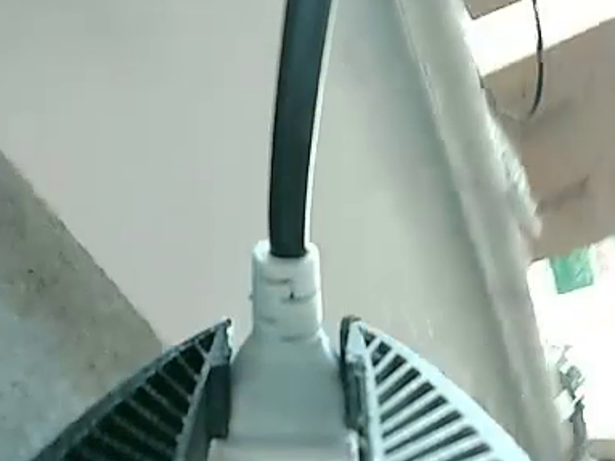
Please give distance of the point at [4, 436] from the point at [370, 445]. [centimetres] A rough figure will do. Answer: ~26cm
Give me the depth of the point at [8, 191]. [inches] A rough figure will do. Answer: ~16in
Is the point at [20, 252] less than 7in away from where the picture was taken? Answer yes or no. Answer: no
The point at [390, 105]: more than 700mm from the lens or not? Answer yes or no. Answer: no
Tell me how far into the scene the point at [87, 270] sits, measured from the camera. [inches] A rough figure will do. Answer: ~18in
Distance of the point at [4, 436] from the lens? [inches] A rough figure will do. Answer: ~12in
